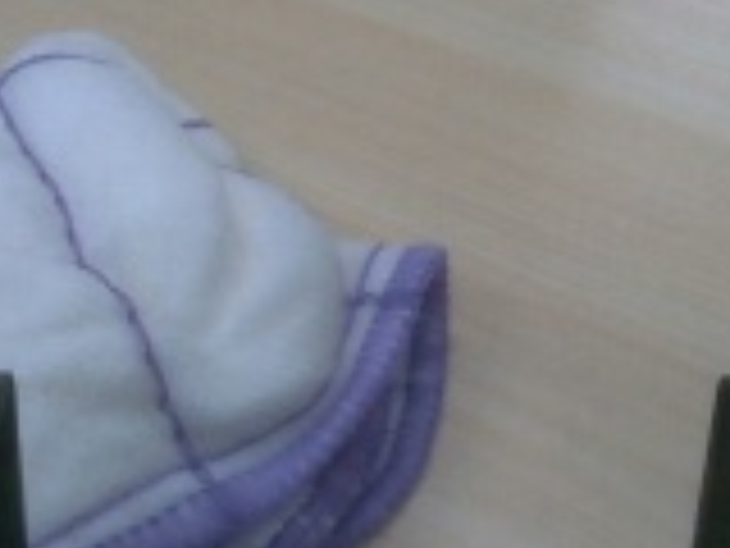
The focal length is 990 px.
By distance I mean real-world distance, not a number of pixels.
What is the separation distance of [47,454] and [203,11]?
14.3 cm

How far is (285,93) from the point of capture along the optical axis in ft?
0.719

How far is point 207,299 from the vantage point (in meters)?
0.143

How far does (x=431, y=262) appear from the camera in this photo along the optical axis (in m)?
0.169

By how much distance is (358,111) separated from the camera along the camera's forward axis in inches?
8.46

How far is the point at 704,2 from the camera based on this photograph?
0.766ft

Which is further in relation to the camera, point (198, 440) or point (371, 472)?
point (371, 472)

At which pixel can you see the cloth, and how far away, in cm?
[52,335], 12.9 cm

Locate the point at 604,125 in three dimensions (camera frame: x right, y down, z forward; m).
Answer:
(0.048, -0.030, 0.212)

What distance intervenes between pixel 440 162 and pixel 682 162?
4.7cm

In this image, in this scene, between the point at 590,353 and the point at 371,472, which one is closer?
the point at 371,472

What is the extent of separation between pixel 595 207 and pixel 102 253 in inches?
3.93

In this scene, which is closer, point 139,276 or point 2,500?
point 2,500

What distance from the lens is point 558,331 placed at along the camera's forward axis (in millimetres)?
181

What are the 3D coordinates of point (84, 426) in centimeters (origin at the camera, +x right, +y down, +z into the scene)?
(-3.8, 2.1, 12.9)

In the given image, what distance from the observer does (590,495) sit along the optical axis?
0.529 ft

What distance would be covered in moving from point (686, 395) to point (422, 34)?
102 mm

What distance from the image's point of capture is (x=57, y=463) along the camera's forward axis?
0.403 feet
